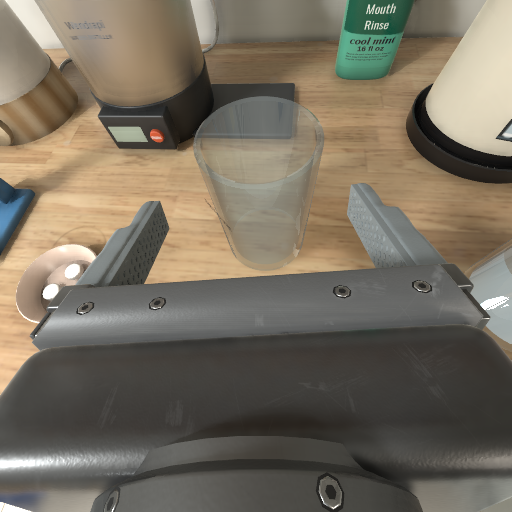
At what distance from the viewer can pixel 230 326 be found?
66 millimetres

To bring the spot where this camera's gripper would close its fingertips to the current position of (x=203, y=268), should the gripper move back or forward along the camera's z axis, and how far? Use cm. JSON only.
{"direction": "forward", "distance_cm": 14.1}

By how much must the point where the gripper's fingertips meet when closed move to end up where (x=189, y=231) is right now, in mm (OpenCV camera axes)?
(-80, -1, 165)

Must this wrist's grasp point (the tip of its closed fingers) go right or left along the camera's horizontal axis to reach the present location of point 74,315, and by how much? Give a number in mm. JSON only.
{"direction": "left", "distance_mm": 49}

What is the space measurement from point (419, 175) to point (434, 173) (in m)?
0.019

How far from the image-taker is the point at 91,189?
0.369 metres

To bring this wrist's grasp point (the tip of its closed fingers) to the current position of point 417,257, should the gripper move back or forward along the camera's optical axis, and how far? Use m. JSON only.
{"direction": "back", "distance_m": 0.064}

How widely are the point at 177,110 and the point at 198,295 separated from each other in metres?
0.357

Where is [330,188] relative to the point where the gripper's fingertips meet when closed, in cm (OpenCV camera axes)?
(9.5, -5.6, 17.7)

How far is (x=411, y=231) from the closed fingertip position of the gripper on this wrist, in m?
0.084

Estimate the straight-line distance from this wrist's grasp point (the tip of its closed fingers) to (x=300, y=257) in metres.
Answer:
0.150

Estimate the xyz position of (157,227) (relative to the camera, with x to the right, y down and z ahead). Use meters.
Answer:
(-0.055, -0.016, 0.149)

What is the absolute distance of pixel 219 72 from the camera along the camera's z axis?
1.535ft

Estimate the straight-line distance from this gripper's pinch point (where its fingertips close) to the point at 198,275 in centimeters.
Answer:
16.0

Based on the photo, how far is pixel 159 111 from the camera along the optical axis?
33.7cm

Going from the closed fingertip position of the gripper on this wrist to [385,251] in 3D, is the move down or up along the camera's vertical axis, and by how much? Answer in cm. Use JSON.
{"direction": "down", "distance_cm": 2.7}

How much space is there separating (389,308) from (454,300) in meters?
0.016

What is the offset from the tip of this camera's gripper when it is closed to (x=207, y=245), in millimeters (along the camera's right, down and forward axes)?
(-57, 17, 154)

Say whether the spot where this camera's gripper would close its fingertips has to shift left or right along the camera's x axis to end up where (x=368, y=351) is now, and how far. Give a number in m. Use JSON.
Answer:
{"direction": "right", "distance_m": 0.024}

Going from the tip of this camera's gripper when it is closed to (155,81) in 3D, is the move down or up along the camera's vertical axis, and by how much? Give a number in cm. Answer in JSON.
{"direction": "up", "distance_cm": 17.7}
